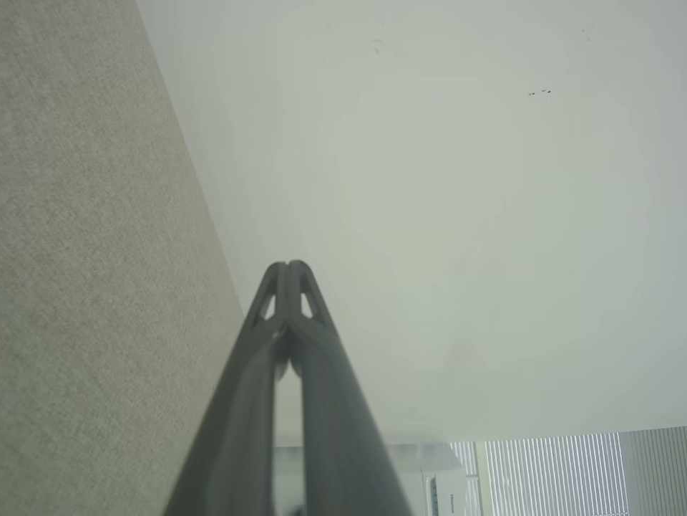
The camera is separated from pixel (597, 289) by 82 centimetres.
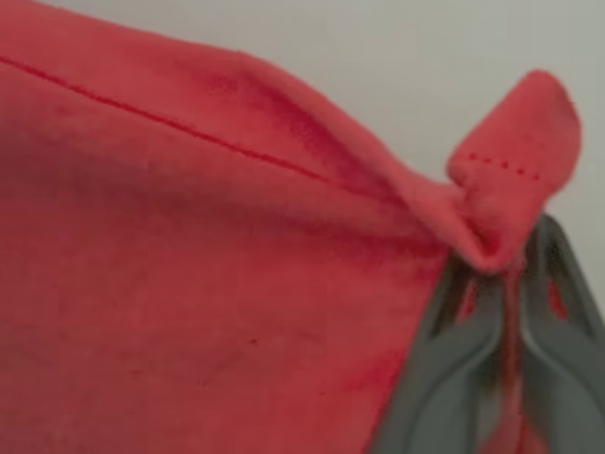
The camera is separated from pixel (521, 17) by 22 centimetres.
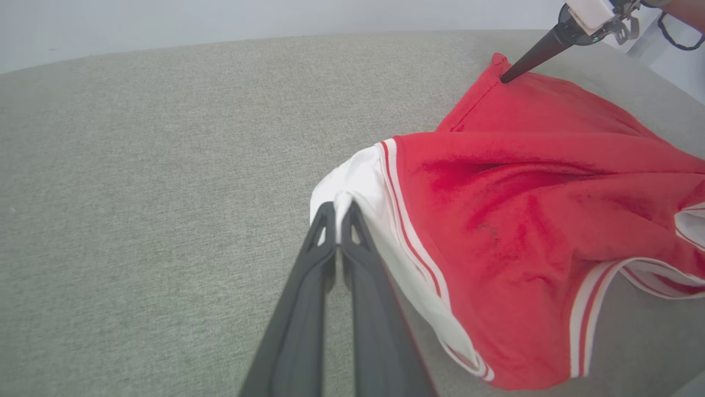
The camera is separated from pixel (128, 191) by 20 centimetres.
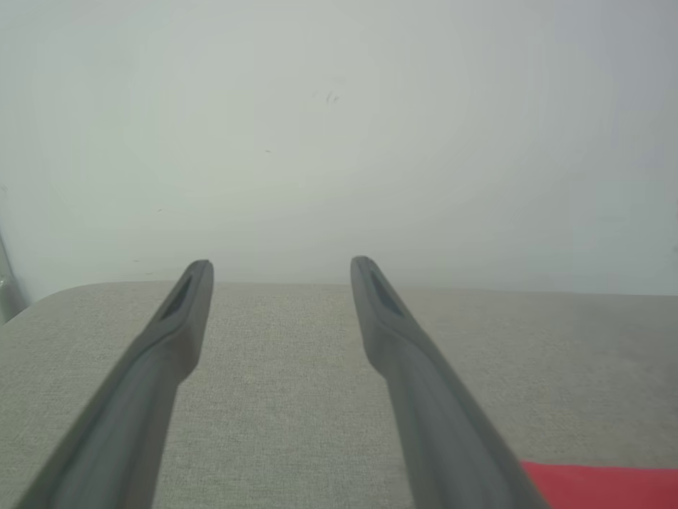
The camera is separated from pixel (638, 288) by 81 centimetres.
